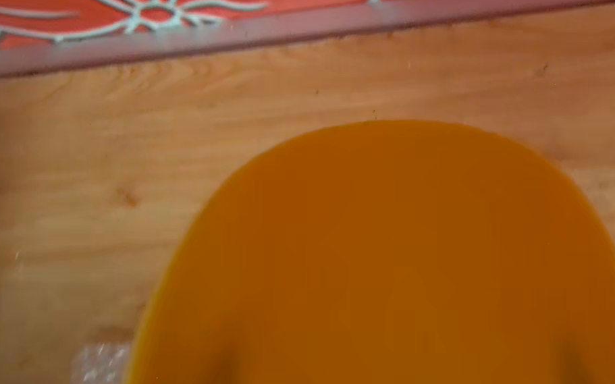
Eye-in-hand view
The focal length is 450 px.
Operator: Let me know the depth of the spot at pixel 136,290. In inches, please.
Robot: 12 in.
Operator: What's the z-distance of the spot at pixel 1,372 from the camera, in inches?
Robot: 12 in.
Operator: How far from the camera would you say the spot at pixel 561,18 is, in inches?
Robot: 10 in.
Operator: What depth does the camera see the spot at pixel 25,58 at, in inches?
Robot: 15 in.
Operator: Is the distance from the camera to the spot at pixel 129,207 smaller than the distance from the camera to the spot at pixel 487,44?
Robot: No.
Operator: Is the gap between the camera and the spot at pixel 79,196 smaller than 5 in?
Robot: No.
Operator: Measure the spot at pixel 561,18 to the spot at pixel 136,290, straight line. In inches, please.
Robot: 12 in.
